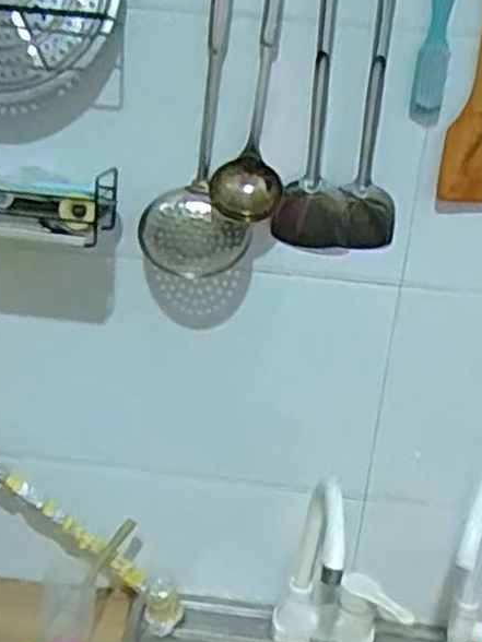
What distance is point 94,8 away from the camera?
883mm

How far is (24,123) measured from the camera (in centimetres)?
91.5

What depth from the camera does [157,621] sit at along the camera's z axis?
1.025 m

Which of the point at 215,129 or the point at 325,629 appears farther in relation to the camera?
the point at 325,629

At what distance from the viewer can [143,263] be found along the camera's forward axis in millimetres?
966

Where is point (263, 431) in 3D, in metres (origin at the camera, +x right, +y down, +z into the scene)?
(0.030, 0.150, 1.080)

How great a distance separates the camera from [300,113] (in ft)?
2.992

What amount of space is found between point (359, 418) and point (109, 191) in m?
0.436

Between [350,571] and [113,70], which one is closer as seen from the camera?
[113,70]

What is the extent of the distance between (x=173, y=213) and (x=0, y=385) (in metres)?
0.316

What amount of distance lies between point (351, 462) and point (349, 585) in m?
0.157

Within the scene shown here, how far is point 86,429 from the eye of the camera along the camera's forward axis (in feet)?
3.445

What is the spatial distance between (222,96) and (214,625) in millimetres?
682

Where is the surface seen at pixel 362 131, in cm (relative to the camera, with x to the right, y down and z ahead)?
(13.8, -21.7, 92.5)

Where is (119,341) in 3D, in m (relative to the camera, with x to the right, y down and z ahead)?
(-0.157, 0.026, 1.022)

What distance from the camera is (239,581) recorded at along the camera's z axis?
1.101 metres

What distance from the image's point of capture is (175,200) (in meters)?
0.934

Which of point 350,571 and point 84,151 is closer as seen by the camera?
point 84,151

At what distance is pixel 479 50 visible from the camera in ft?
2.976

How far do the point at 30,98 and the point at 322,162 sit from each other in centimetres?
34.5

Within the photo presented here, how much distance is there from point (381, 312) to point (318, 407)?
153mm
